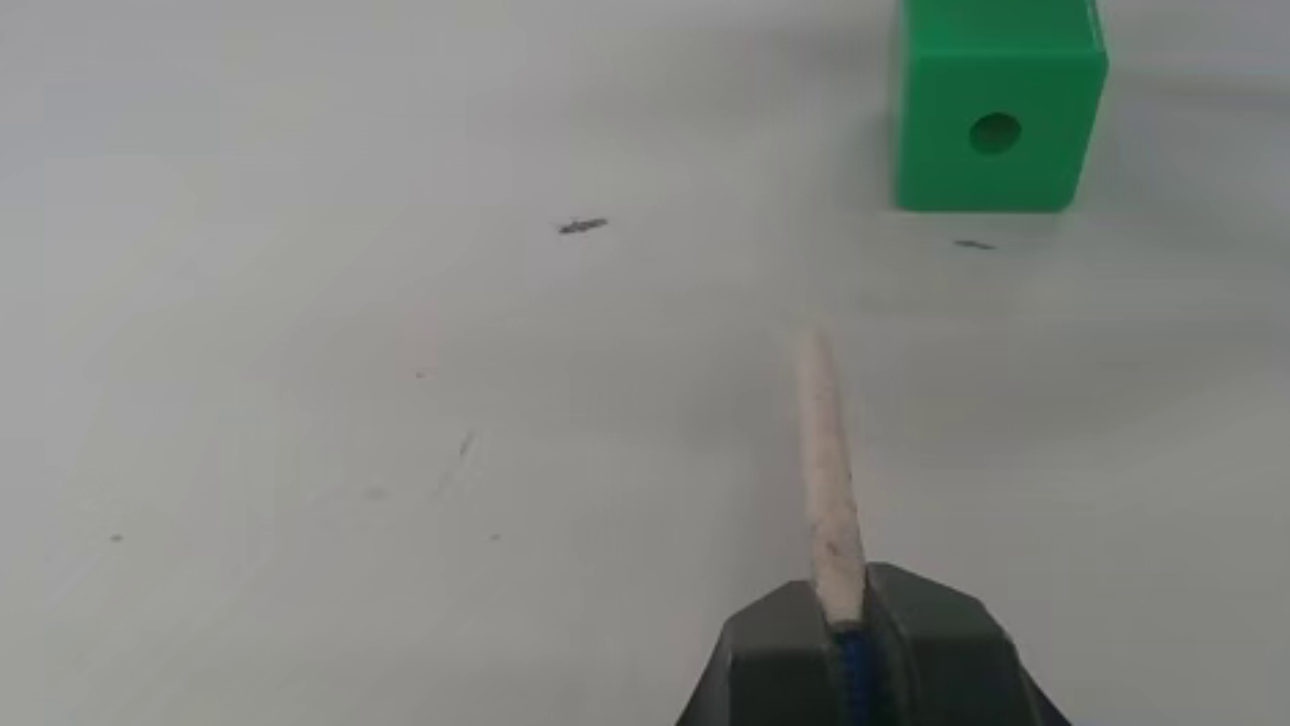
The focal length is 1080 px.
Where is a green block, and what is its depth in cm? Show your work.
Position in the image: (995, 80)
Edges: (896, 79), (1105, 79)
Apparent size = 1105 - 896 = 209 px
True size ≈ 3.0 cm
Depth = focal length × true size / apparent size = 1080 × 3.0 / 209 = 15.5 cm
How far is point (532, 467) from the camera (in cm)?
14.9
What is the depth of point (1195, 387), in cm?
15.4
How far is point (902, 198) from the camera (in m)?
0.17
